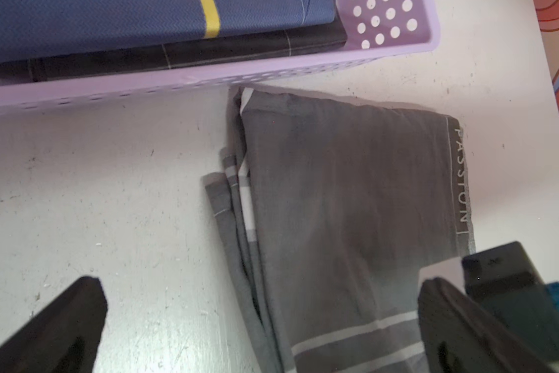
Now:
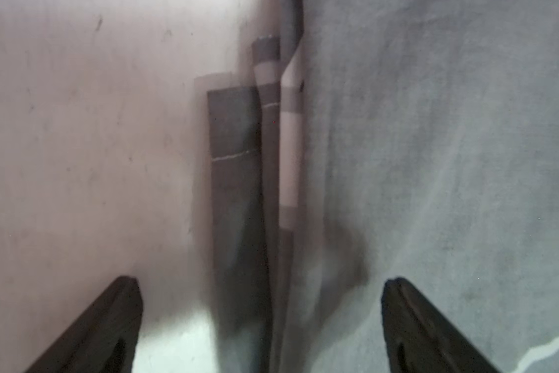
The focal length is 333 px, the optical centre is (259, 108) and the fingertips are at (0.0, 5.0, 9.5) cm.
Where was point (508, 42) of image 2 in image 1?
[339, 148]
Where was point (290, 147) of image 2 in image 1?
[246, 202]
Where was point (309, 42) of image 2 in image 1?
[250, 155]
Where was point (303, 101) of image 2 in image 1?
[249, 182]
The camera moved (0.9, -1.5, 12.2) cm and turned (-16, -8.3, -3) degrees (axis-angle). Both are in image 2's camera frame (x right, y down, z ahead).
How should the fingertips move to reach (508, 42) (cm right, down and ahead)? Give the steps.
Same point in image 1: (339, 148)
Lens distortion: small
Without the rotation = (339, 148) rotated by (16, 8.3, 3) degrees = (393, 60)
Shift in x = 393 − 508 = -115 px
Pixels from centre = 393 − 259 = 134 px
Depth = (focal length × move right − pixels from centre × move ahead) ÷ shift = (333 × 0.9 − 134 × 12.2) ÷ (-115) = (299.7 − 1634.8) ÷ (-115) = -1335.1 ÷ (-115) = 11.6 cm
Right of the camera = (x − centre x) × depth ÷ focal length = (508 − 259) × 11.6 ÷ 333 = 8.7 cm
Down from the camera = (y − centre y) × depth ÷ focal length = (42 − 108) × 11.6 ÷ 333 = -2.3 cm
Offset = (right, down, depth) − fingertips = (8.7, -2.3, 11.6) − (0.0, 5.0, 9.5) = (8.7, -7.3, 2.1) cm
Between the fingers? no
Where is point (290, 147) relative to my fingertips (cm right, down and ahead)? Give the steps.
Same point in image 1: (246, 202)
Lens distortion: small, but non-square pixels can throw off triangulation
Estimated depth ≈ 9.9 cm
Right of the camera = (x − centre x) × depth ÷ focal length = (290 − 259) × 9.9 ÷ 333 = 0.9 cm
Down from the camera = (y − centre y) × depth ÷ focal length = (147 − 108) × 9.9 ÷ 333 = 1.2 cm
Offset = (right, down, depth) − fingertips = (0.9, 1.2, 9.9) − (0.0, 5.0, 9.5) = (0.9, -3.8, 0.4) cm
Between the fingers? no
